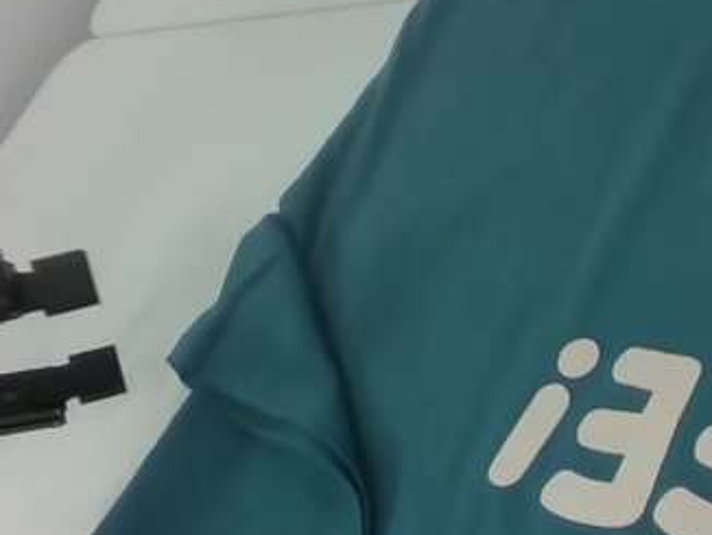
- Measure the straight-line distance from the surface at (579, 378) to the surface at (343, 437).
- Looks like 3.6 inches.
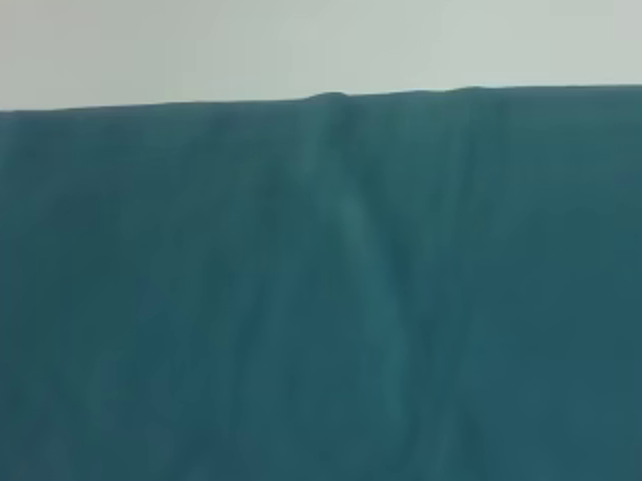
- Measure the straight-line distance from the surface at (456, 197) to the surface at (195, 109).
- Looks like 4.8 inches.
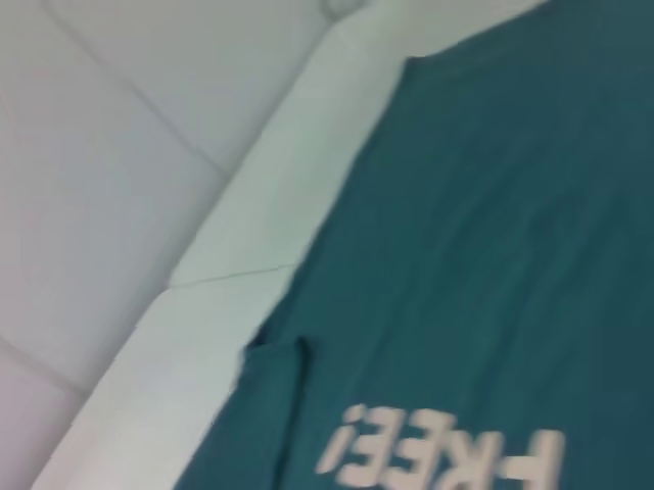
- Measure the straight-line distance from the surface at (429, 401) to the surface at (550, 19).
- Looks like 16.4 inches.
